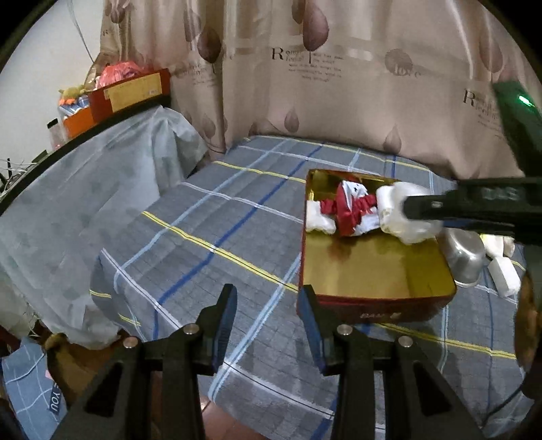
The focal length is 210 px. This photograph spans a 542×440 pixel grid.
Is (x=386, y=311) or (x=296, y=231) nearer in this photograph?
(x=386, y=311)

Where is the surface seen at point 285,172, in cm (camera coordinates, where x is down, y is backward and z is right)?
(-12.8, -42.3, 3.9)

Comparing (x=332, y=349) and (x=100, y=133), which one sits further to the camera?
(x=100, y=133)

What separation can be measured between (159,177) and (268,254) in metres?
0.684

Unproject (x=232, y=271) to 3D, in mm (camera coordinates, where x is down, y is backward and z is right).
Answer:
(46, -246, -41)

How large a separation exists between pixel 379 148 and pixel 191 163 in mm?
763

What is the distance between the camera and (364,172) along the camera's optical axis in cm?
40.9

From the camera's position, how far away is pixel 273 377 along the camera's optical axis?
151 mm

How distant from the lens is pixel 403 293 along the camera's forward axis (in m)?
0.201

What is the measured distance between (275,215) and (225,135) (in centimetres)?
41.8

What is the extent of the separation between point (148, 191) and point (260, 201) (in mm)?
576

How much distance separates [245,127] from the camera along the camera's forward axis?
0.612 m

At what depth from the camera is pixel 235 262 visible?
255 millimetres

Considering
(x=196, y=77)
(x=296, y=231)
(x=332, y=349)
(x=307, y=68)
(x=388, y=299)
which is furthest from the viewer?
(x=196, y=77)

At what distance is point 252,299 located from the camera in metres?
0.217

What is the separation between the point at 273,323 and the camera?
0.195 m

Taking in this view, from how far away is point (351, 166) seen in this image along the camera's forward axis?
1.418 ft
